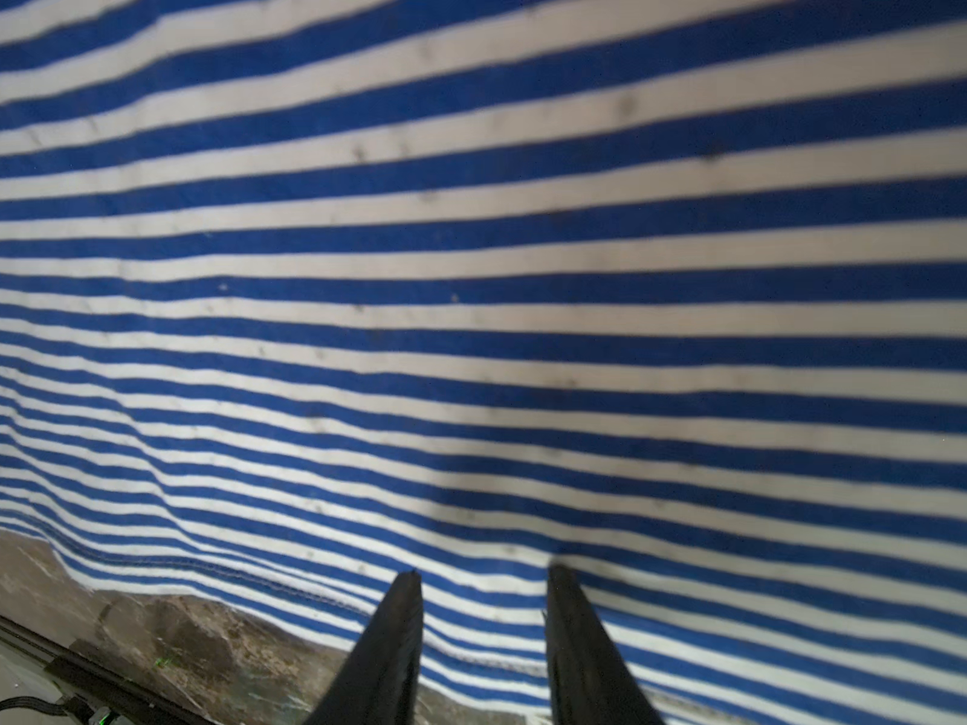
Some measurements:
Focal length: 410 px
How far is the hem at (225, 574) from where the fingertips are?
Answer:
114 mm
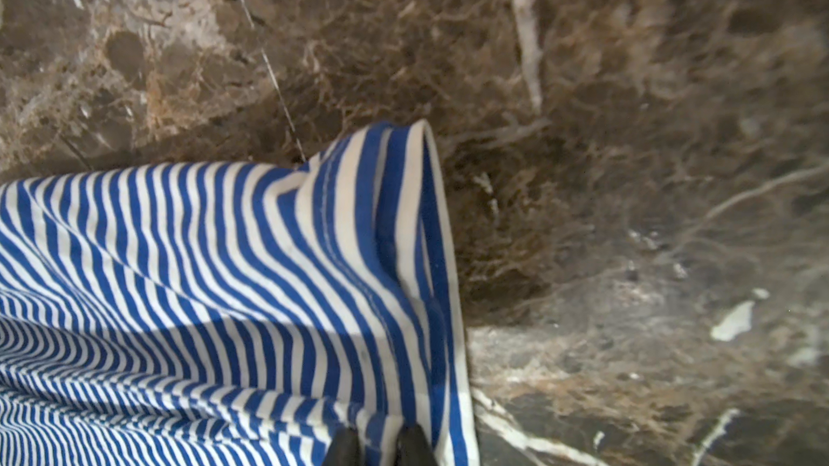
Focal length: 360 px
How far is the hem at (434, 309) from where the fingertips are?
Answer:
37 mm
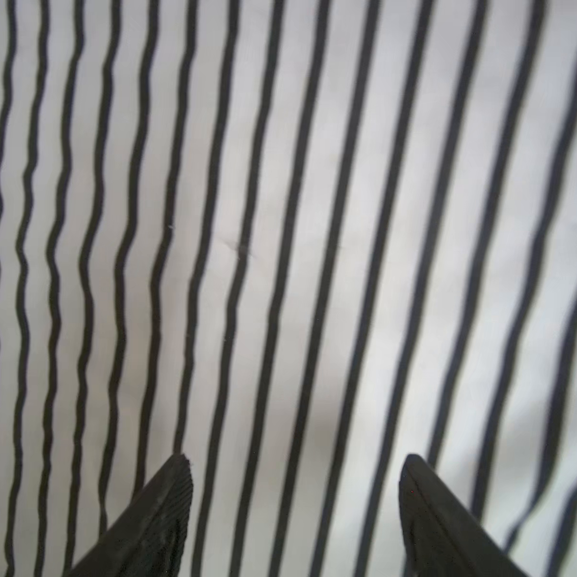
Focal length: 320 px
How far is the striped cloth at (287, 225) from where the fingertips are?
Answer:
85 mm
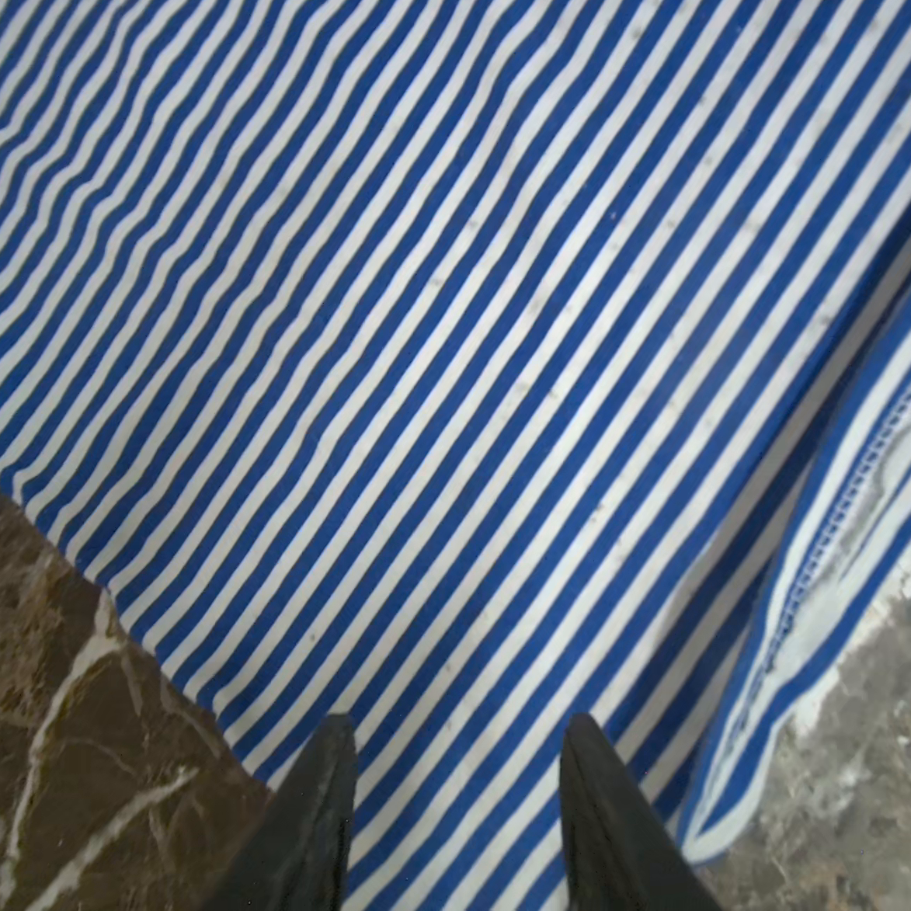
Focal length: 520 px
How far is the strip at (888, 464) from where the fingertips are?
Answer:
117 mm
